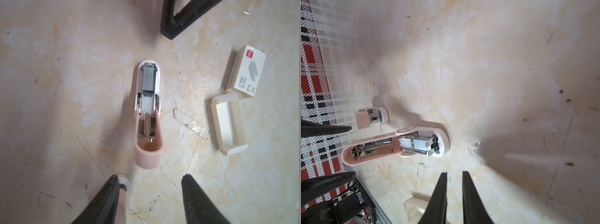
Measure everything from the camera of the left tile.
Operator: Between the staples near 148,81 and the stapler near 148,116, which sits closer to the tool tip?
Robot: the stapler
